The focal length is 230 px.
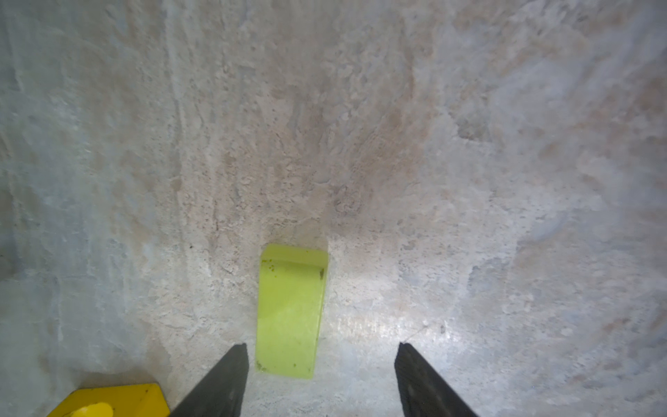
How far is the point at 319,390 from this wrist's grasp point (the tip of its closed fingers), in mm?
62

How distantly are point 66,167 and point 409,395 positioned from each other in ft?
0.569

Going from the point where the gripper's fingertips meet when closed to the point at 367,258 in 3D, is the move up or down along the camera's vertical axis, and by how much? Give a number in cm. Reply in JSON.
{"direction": "up", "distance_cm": 3.4}

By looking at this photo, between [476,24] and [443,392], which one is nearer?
[443,392]

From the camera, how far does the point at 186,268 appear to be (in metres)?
0.121

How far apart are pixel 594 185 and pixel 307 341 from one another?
141mm

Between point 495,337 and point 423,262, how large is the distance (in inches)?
2.29

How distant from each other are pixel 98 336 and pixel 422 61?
8.42 inches

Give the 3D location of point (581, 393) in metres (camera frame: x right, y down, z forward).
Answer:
(0.146, 0.089, 0.130)

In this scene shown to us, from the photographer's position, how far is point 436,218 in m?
0.108

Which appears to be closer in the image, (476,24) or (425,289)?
(476,24)

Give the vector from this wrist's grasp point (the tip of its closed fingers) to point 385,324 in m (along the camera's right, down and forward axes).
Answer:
(0.034, 0.000, 0.030)

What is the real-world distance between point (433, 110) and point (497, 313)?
0.100 metres

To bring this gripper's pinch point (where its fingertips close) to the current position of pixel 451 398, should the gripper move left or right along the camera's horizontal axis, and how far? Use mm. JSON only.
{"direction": "right", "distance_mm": 37}

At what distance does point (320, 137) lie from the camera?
10.0 centimetres

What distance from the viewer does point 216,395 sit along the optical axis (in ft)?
0.218

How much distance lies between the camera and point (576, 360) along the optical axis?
0.124 metres

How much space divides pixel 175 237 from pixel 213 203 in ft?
0.088

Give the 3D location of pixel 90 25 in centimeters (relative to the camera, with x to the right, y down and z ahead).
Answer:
(-9.2, -7.4, 9.3)

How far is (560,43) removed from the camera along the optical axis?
0.286 feet

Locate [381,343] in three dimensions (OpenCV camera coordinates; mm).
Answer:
(32, 62, 128)

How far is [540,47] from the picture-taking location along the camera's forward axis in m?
0.088

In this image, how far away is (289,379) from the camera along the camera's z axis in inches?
5.44

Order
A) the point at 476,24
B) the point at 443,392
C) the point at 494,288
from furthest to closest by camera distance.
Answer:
the point at 494,288 > the point at 476,24 > the point at 443,392

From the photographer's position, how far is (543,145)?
0.318 ft

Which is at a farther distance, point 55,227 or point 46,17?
point 55,227

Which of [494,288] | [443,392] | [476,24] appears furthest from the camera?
[494,288]
